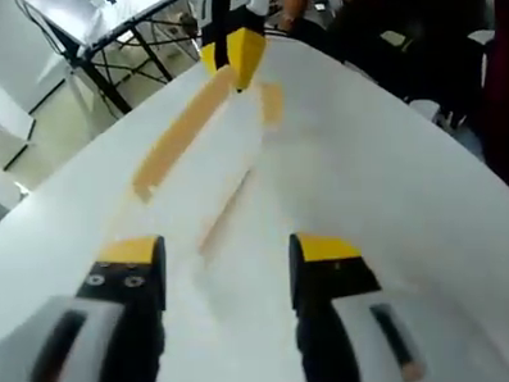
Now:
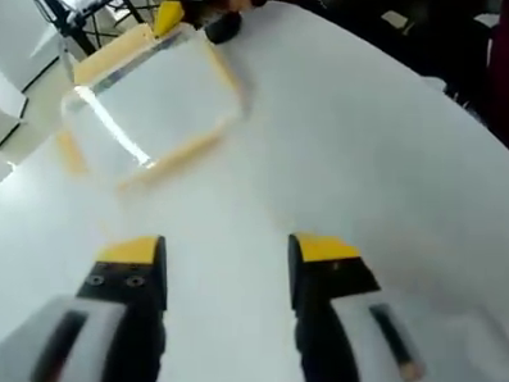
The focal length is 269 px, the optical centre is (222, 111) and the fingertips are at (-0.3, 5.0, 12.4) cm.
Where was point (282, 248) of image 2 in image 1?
[284, 249]
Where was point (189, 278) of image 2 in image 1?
[195, 287]
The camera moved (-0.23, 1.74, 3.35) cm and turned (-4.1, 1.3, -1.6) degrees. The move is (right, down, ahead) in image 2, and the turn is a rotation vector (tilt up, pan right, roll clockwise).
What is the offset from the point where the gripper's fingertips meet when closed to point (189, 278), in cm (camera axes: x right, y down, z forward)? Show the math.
Same point in image 1: (195, 287)
Lens distortion: too large to triangulate
Depth by eye ≈ 21.0 cm
Right of the camera ≈ -3.1 cm
Down from the camera ≈ 15.3 cm
Offset = (right, down, depth) − fingertips = (-3.1, 15.3, 21.0) − (-0.3, 5.0, 12.4) = (-2.8, 10.3, 8.6) cm
Between the fingers? no
